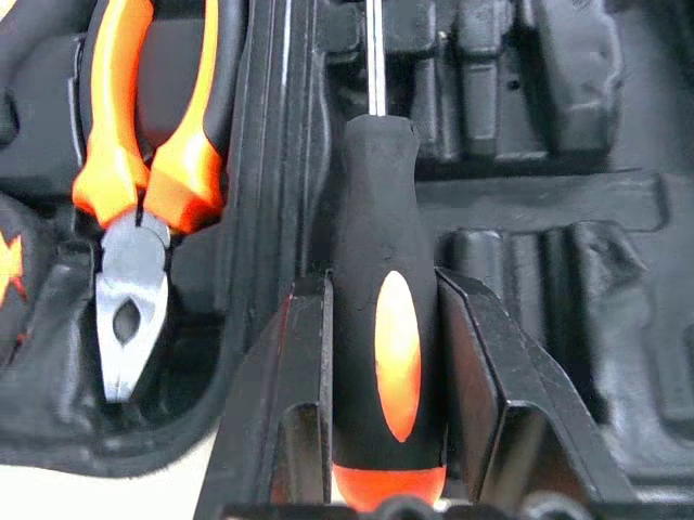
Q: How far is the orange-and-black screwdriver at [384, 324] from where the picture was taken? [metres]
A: Around 0.077 metres
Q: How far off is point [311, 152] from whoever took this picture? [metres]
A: Around 0.109 metres
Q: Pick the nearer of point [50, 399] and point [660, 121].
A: Point [50, 399]
